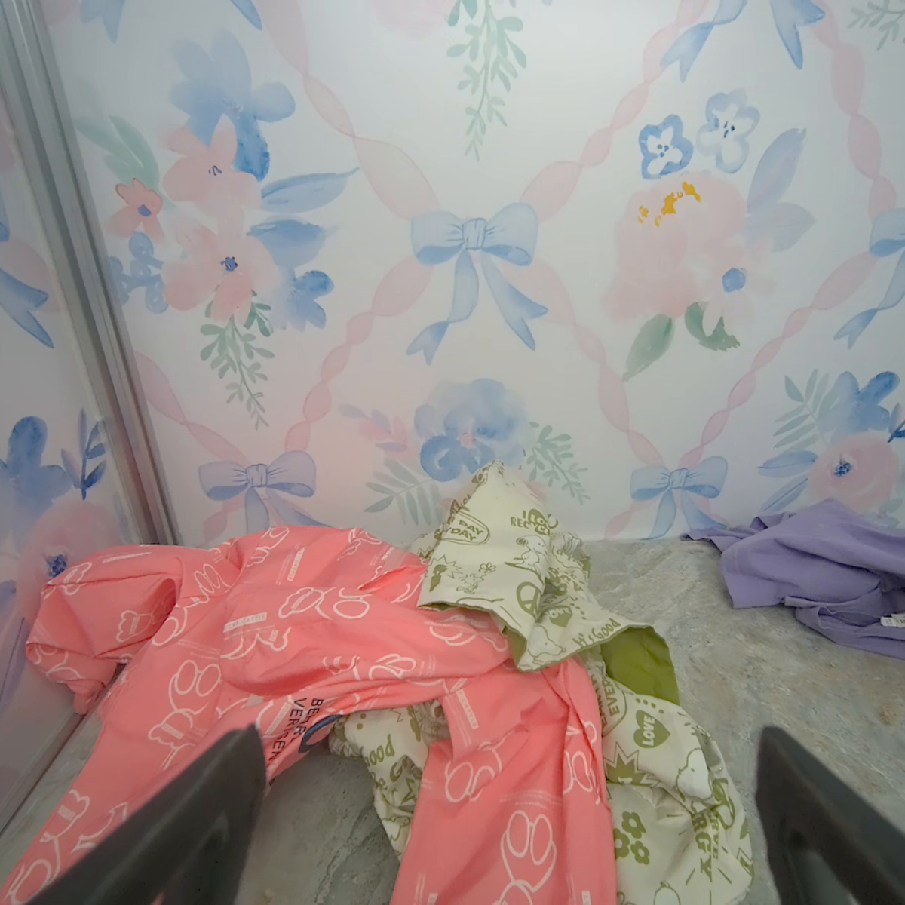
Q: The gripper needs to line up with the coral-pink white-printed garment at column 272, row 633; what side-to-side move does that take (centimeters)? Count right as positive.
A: -16.6
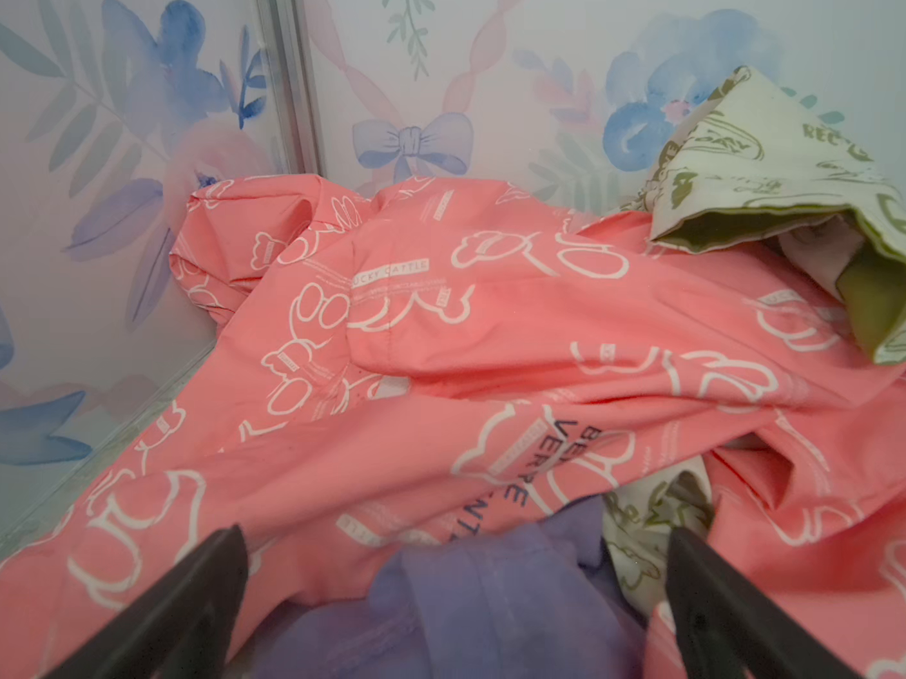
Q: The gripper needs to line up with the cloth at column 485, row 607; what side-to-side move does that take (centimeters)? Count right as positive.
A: 0.9
